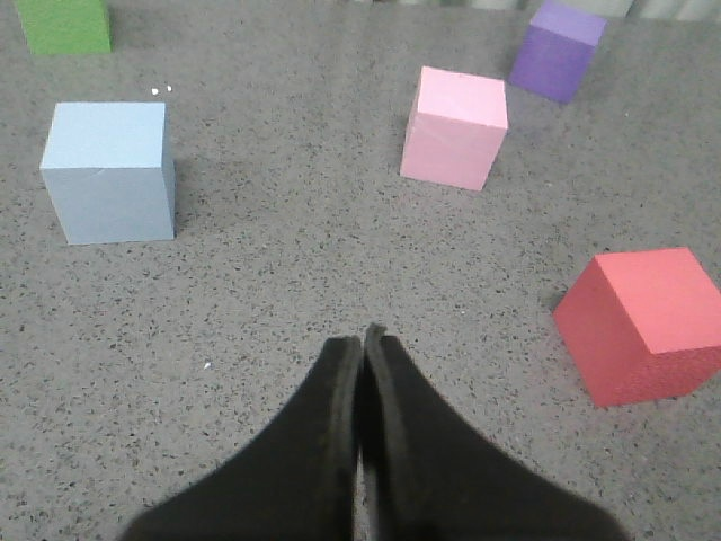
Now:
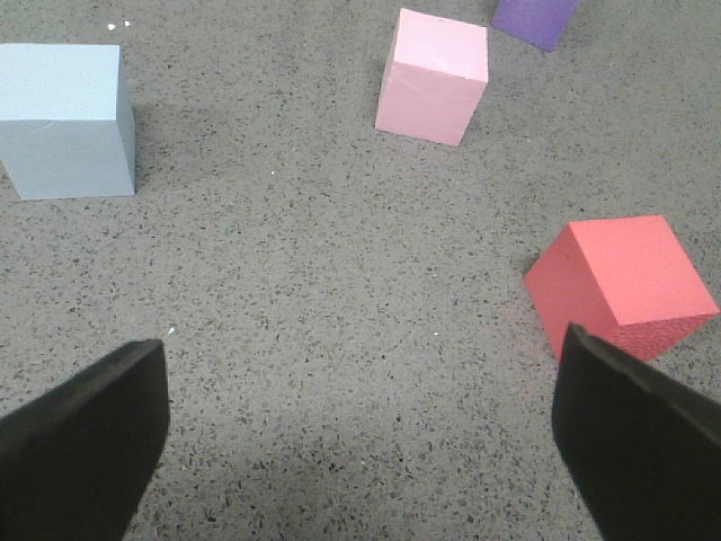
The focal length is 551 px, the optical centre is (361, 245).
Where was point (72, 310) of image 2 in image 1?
[113, 346]
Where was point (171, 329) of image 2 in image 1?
[207, 364]
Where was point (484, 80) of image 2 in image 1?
[504, 128]
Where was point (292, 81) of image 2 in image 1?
[321, 135]
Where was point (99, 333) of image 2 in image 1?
[138, 368]
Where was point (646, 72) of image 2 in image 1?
[662, 121]
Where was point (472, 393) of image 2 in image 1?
[505, 428]
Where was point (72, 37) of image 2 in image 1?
[120, 101]
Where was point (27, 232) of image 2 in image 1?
[73, 274]
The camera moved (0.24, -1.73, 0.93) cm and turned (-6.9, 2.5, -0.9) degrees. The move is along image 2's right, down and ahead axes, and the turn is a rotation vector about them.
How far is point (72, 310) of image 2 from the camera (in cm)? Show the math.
Same point in image 1: (113, 346)
Lens distortion: small
Without the rotation = (113, 346) rotated by (6.9, -2.5, 0.9) degrees = (86, 276)
Parallax in y = 276 - 310 = -34 px
Pixels from centre = 276 - 245 = 31 px
Depth = (focal length · move down - pixels from centre · move ahead) / parallax = (551 · (-1.73) - 31 · 0.93) / (-34) = (-953.23 - 28.83) / (-34) = -982.06 / (-34) = 28.9 cm
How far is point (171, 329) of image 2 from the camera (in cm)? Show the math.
Same point in image 1: (207, 364)
Lens distortion: small
Without the rotation = (207, 364) rotated by (6.9, -2.5, 0.9) degrees = (182, 294)
Parallax in y = 294 - 329 = -35 px
Pixels from centre = 294 - 245 = 49 px
Depth = (focal length · move down - pixels from centre · move ahead) / parallax = (551 · (-1.73) - 49 · 0.93) / (-35) = (-953.23 - 45.57) / (-35) = -998.8 / (-35) = 28.5 cm
